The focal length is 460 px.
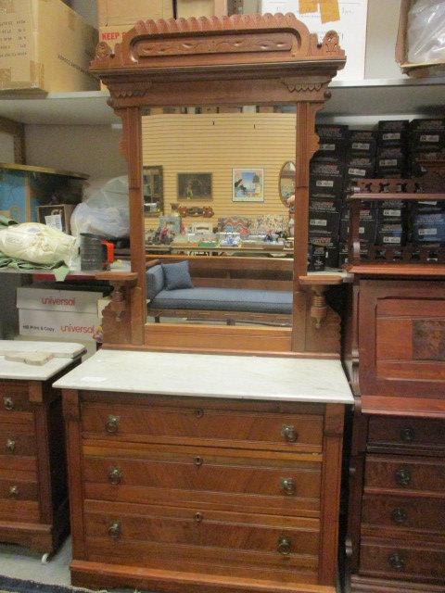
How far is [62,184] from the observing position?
90.7 inches

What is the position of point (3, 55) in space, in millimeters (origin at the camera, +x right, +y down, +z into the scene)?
(-873, -962, 1815)

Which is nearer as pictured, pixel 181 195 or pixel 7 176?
pixel 181 195

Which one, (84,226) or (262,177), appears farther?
(84,226)

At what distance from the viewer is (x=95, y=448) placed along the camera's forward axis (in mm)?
1630

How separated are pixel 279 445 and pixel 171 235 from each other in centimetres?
88

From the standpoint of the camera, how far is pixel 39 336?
7.35 feet

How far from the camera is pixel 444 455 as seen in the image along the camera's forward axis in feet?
4.96

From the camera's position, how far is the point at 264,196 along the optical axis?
1.74m

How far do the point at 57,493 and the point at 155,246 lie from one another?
1082mm

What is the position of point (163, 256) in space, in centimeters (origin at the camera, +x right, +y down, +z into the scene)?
(-24, -16, 183)

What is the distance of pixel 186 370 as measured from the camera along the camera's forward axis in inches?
65.7

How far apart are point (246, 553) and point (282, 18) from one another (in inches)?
73.9

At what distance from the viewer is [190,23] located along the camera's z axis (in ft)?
5.38

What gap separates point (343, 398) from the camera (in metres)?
1.44

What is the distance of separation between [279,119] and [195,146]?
33 cm

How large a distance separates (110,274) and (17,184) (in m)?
0.79

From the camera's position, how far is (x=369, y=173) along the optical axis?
187cm

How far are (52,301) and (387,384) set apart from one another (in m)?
1.55

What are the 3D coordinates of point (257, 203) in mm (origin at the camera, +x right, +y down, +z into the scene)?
(133, -357, 1747)

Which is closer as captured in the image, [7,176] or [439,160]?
[439,160]
